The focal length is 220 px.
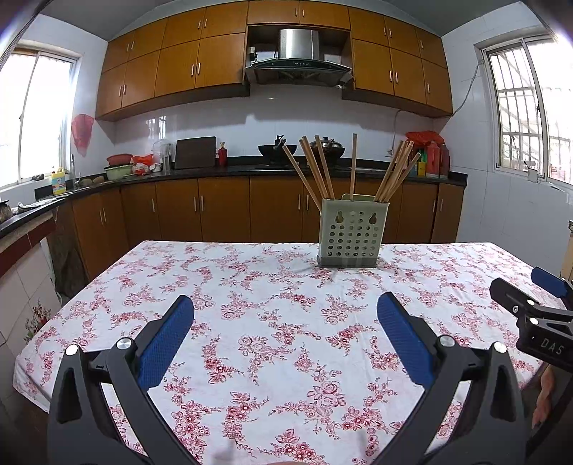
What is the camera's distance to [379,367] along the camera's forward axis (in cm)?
20.3

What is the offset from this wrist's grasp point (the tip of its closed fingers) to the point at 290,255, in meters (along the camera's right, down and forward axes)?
(0.011, 0.016, 0.360)

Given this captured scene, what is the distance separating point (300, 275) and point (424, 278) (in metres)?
0.262

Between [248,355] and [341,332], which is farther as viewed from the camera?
[341,332]

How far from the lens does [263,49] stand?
1.605 meters

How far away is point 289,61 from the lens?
4.285 feet

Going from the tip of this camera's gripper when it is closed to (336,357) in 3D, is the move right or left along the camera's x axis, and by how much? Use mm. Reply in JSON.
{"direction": "right", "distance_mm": 59}

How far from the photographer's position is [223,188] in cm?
149.2

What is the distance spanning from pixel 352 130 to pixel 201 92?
1.446 metres

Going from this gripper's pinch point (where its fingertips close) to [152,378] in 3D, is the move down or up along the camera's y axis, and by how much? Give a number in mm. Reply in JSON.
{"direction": "down", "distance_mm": 23}

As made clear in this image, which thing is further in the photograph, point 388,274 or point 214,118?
point 214,118

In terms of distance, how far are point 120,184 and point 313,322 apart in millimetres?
1876

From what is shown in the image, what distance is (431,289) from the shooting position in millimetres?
346

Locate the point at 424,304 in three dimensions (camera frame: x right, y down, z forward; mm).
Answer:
(234, 122, 307)

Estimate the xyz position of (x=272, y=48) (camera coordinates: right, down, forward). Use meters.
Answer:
(-0.132, -1.809, 1.602)

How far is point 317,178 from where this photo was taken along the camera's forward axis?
379 mm

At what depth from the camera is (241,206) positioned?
1540 millimetres

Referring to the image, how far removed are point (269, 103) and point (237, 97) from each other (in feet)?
1.037

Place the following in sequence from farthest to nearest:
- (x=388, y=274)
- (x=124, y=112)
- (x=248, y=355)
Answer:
(x=124, y=112) > (x=388, y=274) > (x=248, y=355)

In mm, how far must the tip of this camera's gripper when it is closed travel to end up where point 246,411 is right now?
142

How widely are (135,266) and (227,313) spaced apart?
0.263 meters

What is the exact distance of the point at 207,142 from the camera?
6.114ft

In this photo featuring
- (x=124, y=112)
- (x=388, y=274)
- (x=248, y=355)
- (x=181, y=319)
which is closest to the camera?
(x=181, y=319)

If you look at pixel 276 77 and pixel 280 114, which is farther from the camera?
pixel 280 114

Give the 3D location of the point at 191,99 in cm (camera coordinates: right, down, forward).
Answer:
(-90.0, -126.1, 168.5)

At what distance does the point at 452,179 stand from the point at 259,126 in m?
1.954

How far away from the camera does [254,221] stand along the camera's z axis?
1578 mm
